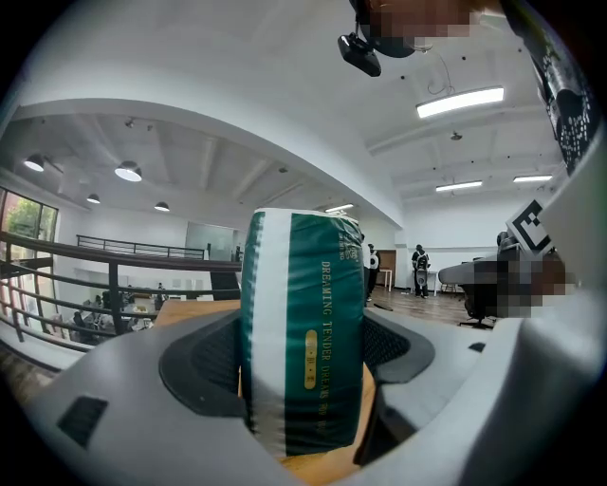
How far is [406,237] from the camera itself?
165.37 inches

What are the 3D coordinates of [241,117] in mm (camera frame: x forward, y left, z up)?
(1003, 557, 1118)

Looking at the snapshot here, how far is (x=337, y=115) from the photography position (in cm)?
204.3

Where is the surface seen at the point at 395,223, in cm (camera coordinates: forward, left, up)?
(364.5, -261.4, 47.6)

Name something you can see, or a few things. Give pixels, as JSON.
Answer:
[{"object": "packet", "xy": [304, 332]}]

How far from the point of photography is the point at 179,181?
13.653 feet

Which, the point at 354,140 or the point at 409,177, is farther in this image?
the point at 409,177

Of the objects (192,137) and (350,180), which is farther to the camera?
(192,137)

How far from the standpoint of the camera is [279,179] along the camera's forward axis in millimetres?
4428

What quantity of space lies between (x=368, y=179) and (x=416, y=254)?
10.116 ft

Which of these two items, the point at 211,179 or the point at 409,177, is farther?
the point at 211,179

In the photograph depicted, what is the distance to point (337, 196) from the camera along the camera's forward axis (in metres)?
5.07

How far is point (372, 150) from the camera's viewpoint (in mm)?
2657

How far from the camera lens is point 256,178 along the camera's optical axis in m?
4.36

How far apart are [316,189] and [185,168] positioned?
446.7cm

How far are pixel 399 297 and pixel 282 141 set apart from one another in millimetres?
4485

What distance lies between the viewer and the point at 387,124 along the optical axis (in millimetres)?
2069

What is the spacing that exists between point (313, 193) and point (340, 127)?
3015 millimetres
